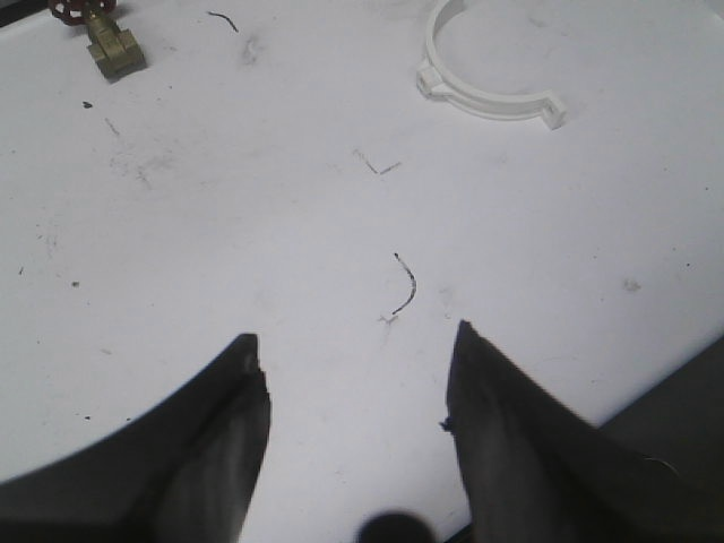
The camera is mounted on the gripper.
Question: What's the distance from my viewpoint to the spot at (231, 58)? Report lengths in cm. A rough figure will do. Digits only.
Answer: 43

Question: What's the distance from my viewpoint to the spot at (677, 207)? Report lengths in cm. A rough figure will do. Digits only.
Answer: 37

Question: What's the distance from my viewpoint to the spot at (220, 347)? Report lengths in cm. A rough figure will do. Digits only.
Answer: 34

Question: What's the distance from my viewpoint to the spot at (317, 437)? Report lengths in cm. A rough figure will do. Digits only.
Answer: 31

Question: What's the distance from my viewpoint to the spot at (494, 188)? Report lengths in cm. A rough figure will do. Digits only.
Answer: 38

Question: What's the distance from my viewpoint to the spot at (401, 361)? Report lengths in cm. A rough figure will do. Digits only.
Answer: 33

